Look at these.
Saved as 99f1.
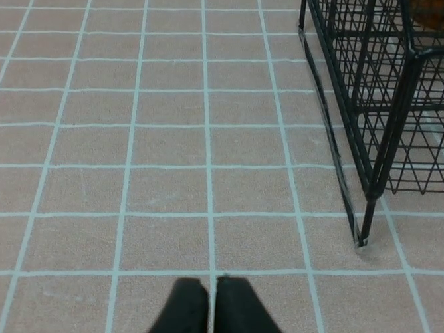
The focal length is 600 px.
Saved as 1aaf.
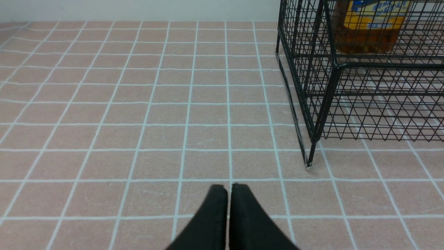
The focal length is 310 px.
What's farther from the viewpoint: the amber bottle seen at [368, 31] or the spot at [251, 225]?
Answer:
amber bottle seen at [368, 31]
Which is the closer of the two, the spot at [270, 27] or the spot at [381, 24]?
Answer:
spot at [381, 24]
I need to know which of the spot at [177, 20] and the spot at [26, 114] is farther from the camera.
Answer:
spot at [177, 20]
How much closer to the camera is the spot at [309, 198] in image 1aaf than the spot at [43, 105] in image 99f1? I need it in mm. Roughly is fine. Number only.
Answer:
109
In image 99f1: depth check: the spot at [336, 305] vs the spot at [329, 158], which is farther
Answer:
spot at [329, 158]
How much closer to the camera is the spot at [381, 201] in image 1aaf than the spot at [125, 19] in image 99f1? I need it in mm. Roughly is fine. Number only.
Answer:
204
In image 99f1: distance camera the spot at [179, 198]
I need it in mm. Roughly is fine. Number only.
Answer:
344
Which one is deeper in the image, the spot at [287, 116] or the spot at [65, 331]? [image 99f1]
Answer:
spot at [287, 116]
